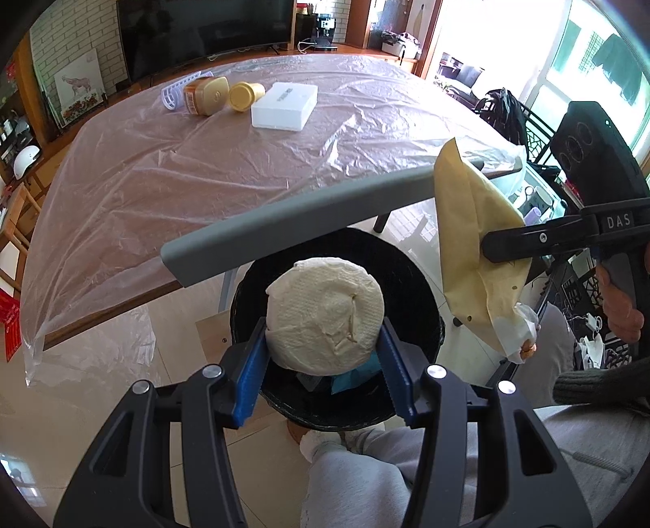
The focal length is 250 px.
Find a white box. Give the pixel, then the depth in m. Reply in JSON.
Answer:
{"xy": [284, 107], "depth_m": 0.204}

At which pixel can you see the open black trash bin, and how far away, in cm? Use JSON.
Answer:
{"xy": [422, 292], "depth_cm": 29.5}

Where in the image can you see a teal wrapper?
(351, 376)

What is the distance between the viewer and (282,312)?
9.5cm

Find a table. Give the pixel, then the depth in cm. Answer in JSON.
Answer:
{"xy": [170, 175], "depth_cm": 17.8}

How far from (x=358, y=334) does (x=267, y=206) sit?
0.303 feet

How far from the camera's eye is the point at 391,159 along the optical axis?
0.701 ft

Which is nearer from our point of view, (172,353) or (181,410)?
(181,410)

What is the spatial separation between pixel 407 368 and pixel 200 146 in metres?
0.24

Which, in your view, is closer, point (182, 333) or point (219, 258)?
point (219, 258)

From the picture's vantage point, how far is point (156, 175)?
0.18 meters

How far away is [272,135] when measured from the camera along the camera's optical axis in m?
0.21

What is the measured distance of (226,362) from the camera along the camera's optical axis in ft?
0.27

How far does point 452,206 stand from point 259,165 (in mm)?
150

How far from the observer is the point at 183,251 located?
12.7 centimetres

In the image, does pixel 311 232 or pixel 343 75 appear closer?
pixel 311 232

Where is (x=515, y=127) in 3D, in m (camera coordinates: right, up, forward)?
(1.540, 1.106, 1.318)

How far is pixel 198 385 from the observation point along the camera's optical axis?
0.06 meters

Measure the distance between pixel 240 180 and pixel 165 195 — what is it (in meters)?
0.07

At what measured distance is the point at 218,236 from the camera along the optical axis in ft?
0.44

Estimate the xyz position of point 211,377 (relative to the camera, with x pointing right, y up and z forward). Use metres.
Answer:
(-0.036, -0.036, 0.069)

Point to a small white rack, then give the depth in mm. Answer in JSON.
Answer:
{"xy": [173, 95], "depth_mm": 222}
